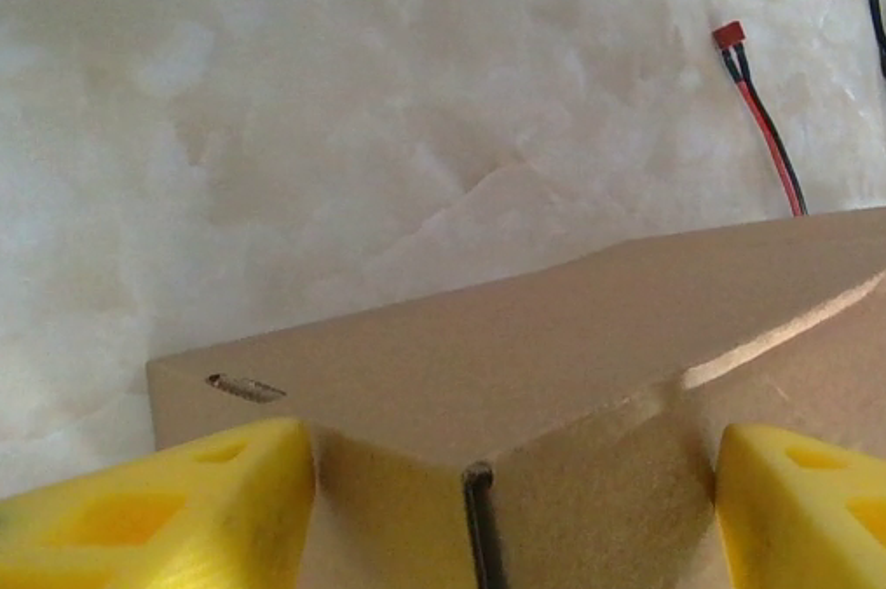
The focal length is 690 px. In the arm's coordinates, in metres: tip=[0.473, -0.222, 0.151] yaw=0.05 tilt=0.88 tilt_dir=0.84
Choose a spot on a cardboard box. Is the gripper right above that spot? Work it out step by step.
Cardboard box: pixel (517, 431)
Where the gripper would land: (514, 456)
Error right in the picture ≈ -0.010 m
Error up in the picture ≈ 0.006 m
Picture right, in the arm's axes = (cos(yaw), sin(yaw)) = (cos(0.05), sin(0.05)) = (0.999, 0.050)
Picture up, in the arm's axes = (-sin(yaw), cos(yaw)) = (-0.050, 0.999)
Move = error right · picture right + error up · picture up = -0.010 · (0.999, 0.050) + 0.006 · (-0.050, 0.999) = (-0.010, 0.005) m
Target = tip + move = (0.473, -0.222) + (-0.010, 0.005) = (0.463, -0.217) m
Distance to move = √((-0.010)² + 0.005²) = 0.011 m
Lined up (within 0.02 m)? 0.011 < 0.02, so yes
